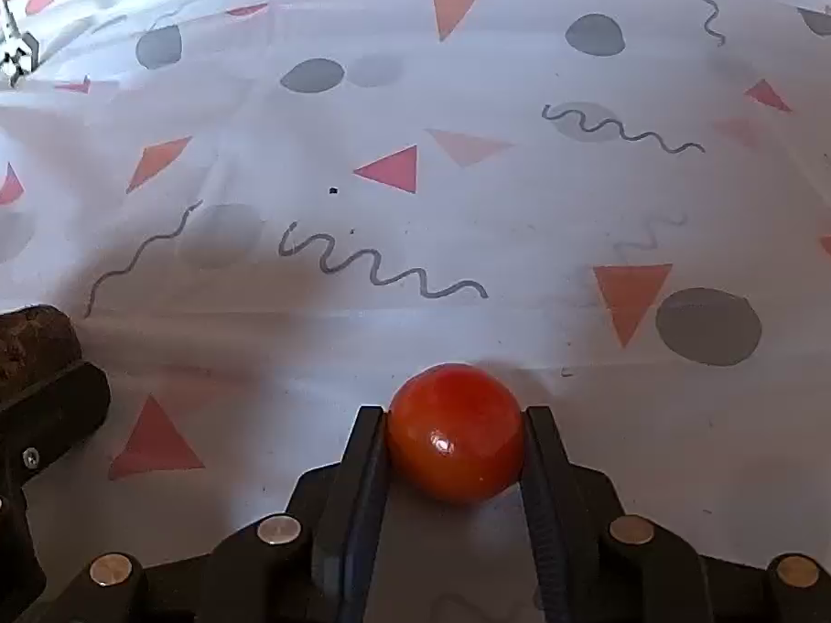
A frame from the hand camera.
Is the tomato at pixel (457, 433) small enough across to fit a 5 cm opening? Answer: Yes.
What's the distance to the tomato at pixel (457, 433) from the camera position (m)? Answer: Around 0.110 m.
